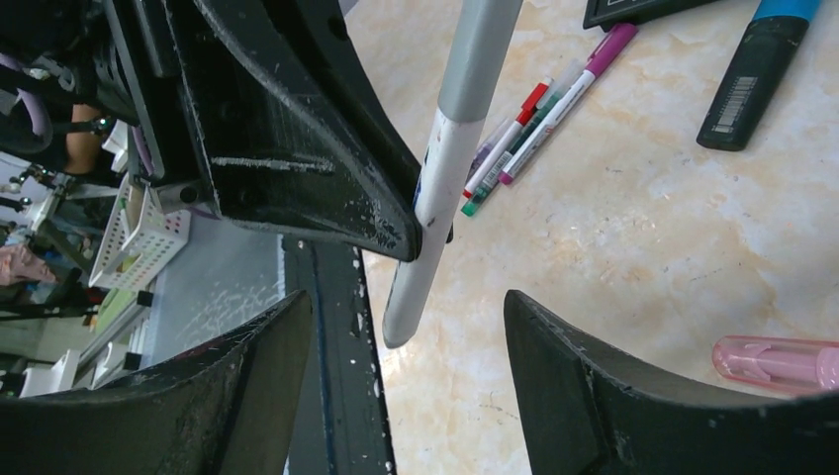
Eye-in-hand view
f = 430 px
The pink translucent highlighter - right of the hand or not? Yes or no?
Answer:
yes
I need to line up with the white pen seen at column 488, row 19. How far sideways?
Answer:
right: 1.8 cm
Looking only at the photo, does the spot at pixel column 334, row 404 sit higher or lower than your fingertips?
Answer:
lower
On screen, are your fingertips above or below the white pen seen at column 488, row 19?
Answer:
below
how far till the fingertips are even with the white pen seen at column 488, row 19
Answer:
1.1 cm
